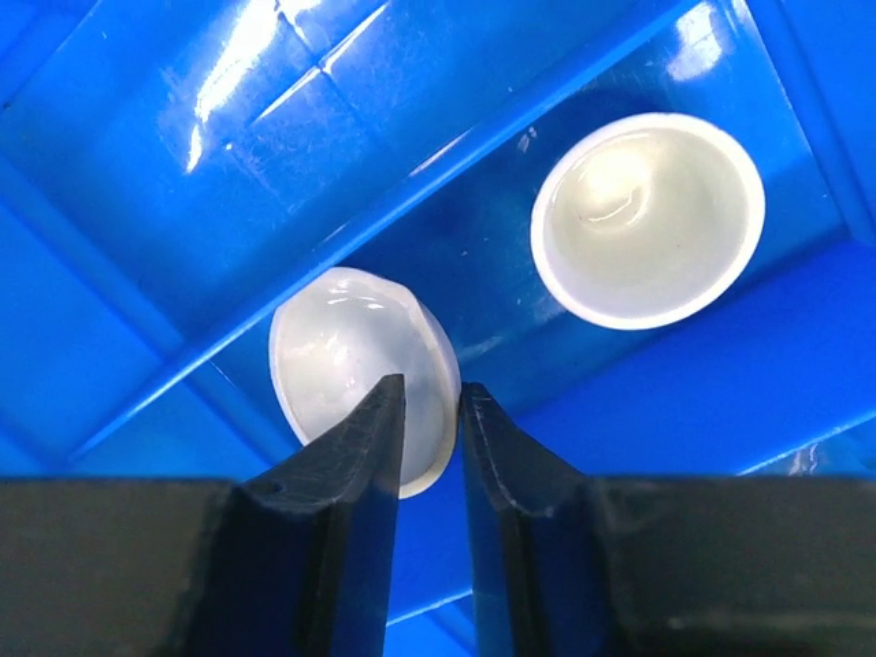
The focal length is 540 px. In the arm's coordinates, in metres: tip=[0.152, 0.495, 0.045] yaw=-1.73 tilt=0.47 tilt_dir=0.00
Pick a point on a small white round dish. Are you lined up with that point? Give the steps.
Small white round dish: at (344, 353)
Going straight down, the gripper lands at: (430, 392)
Error right in the image ≈ -0.025 m
Error up in the image ≈ 0.007 m
Image right, in the arm's axes = (cos(yaw), sin(yaw)) = (cos(-1.73), sin(-1.73)) = (-0.159, -0.987)
Image up, in the arm's axes = (-sin(yaw), cos(yaw)) = (0.987, -0.159)
Move = error right × image right + error up × image up = -0.025 × (-0.159, -0.987) + 0.007 × (0.987, -0.159) = (0.011, 0.024) m
Goal = tip + move = (0.152, 0.495) + (0.011, 0.024) = (0.163, 0.519) m
Length of the move = √(0.011² + 0.024²) = 0.026 m
Lined up (within 0.02 m)? 0.026 ≥ 0.02, so no
